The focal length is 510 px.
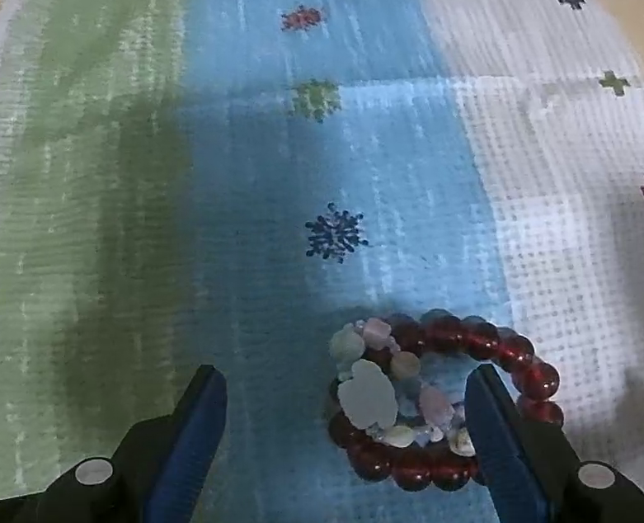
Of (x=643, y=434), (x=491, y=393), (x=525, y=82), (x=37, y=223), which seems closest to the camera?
(x=491, y=393)

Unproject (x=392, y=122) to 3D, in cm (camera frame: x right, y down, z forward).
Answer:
(2.8, -5.6, 19.7)

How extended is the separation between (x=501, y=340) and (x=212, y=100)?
0.148 m

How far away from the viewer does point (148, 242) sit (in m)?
0.179

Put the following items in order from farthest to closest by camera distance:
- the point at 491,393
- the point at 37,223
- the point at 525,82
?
the point at 525,82 → the point at 37,223 → the point at 491,393

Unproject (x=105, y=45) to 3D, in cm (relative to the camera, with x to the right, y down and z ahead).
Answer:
(-10.6, -10.3, 21.4)

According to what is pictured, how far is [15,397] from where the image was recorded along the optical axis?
6.06 inches

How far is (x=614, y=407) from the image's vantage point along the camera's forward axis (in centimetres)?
15.7

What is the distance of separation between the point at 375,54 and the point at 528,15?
8.8 cm

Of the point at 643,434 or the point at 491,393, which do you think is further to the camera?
the point at 643,434

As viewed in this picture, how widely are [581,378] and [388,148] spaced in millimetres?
114

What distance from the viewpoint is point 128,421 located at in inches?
6.08

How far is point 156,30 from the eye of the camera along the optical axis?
0.217 metres

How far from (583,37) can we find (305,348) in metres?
0.205

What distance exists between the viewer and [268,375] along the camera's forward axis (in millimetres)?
163

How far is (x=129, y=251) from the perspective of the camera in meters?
0.177

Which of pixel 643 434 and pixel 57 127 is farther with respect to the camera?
pixel 57 127

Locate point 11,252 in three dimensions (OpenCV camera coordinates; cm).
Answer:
(-12.4, -0.3, 17.4)

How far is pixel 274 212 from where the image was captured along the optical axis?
0.604 ft

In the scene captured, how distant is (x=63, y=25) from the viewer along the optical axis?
0.219 meters

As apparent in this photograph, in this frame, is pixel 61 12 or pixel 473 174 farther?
pixel 61 12

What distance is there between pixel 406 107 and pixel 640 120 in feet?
0.379

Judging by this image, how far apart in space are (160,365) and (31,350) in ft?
0.168
